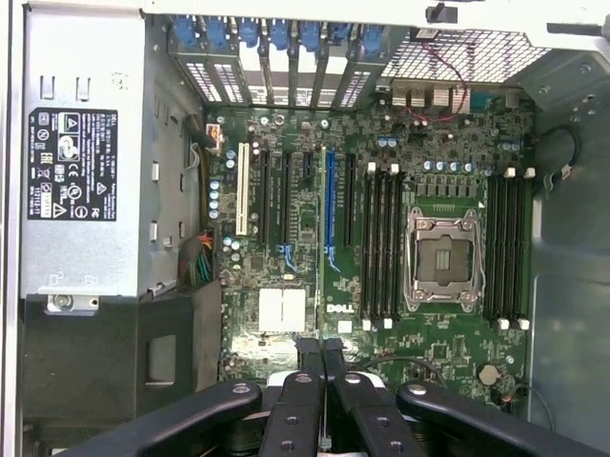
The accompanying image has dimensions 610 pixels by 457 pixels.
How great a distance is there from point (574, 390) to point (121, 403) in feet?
1.16

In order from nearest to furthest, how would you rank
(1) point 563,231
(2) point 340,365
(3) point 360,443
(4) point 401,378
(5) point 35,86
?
(3) point 360,443
(2) point 340,365
(5) point 35,86
(1) point 563,231
(4) point 401,378

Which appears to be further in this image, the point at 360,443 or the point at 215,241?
the point at 215,241

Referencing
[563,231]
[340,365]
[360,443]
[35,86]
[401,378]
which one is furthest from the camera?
[401,378]

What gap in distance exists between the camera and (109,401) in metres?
0.22

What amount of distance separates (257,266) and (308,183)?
0.311ft

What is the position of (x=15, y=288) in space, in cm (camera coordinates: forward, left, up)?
(21.5, 16.7, -3.2)

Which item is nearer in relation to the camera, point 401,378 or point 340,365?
point 340,365

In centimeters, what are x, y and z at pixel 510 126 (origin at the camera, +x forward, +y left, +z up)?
(37.7, -20.9, 10.8)

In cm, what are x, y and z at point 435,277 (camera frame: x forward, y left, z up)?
(37.1, -13.0, -4.4)

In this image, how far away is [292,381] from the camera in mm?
107

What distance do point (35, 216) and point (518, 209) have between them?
1.320 ft

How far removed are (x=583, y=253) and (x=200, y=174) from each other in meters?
0.34

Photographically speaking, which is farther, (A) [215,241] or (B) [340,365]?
(A) [215,241]

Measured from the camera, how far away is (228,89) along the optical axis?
0.32 m

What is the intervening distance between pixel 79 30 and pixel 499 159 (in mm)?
367

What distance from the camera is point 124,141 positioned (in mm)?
217

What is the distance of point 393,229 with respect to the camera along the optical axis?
37.0cm

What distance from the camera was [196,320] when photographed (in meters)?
0.26

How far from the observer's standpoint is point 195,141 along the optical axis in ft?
1.02

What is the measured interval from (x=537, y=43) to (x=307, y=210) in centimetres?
22.0

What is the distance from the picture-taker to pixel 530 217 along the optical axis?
37.8 centimetres

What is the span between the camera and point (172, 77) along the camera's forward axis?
270 millimetres
